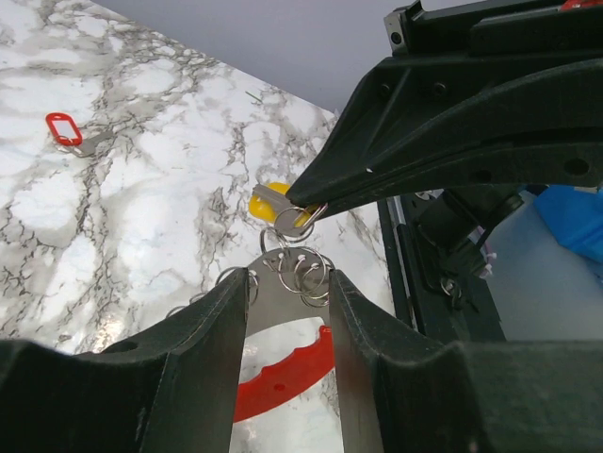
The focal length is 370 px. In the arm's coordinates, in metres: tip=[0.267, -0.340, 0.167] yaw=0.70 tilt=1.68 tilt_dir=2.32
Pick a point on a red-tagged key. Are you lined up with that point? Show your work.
Red-tagged key: at (66, 132)
Where the gripper would land if lowered straight down: (269, 306)
Offset right in the image ~ -0.180 m
Offset up in the image ~ 0.222 m
Image right, in the arm's axes = (cos(yaw), sin(yaw)) = (cos(0.70), sin(0.70)) = (0.765, 0.644)
Image up, in the arm's axes = (-sin(yaw), cos(yaw)) = (-0.644, 0.765)
Move = offset right * image right + offset up * image up = -0.180 * (0.765, 0.644) + 0.222 * (-0.644, 0.765) = (-0.281, 0.054) m
Goal = tip + move = (0.267, -0.340) + (-0.281, 0.054) = (-0.014, -0.286) m
Length of the move = sqrt((-0.281)**2 + 0.054**2) = 0.286 m
Lined up (within 0.02 m)? 0.286 >= 0.02, so no
